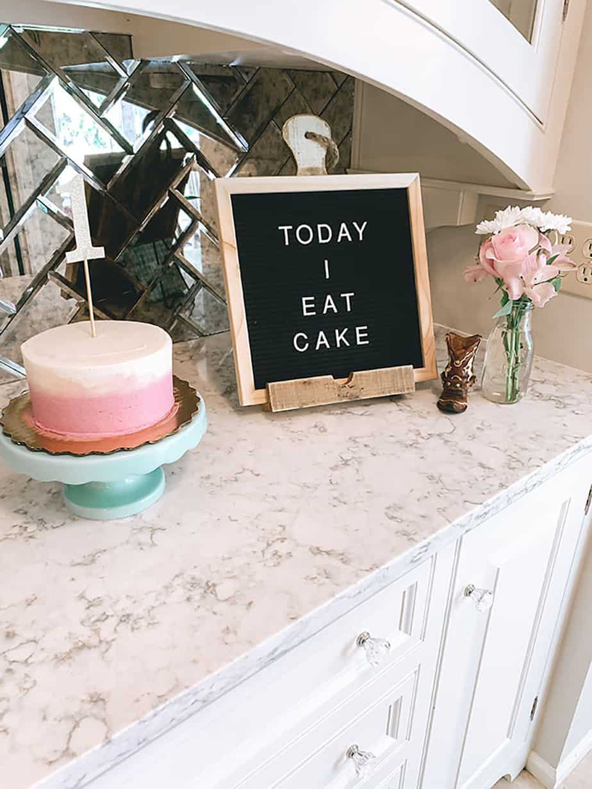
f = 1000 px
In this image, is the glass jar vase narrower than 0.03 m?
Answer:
No
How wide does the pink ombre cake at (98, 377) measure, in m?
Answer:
Approx. 0.14 m
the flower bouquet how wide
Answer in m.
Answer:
Approx. 0.11 m
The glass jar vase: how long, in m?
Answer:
Approx. 0.13 m
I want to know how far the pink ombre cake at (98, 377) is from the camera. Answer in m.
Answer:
Approx. 0.99 m
